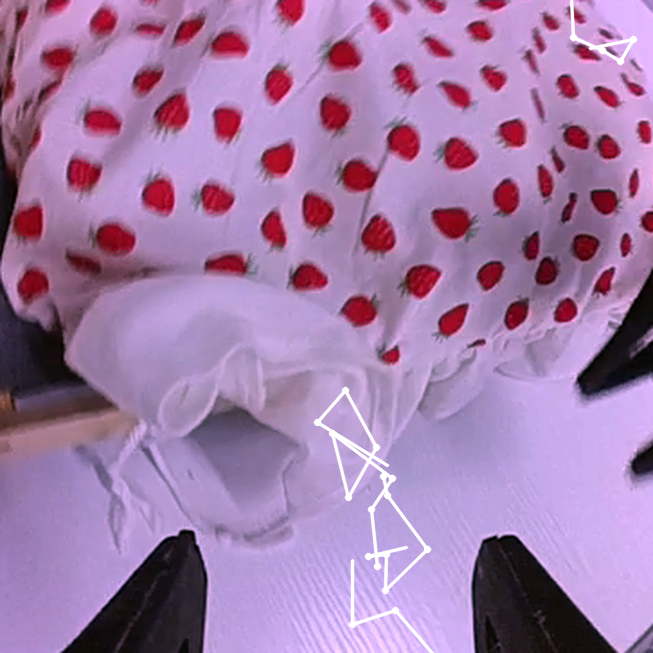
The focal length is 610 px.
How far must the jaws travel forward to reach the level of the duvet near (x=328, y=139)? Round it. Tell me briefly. Roughly 8 inches ahead of the tips.
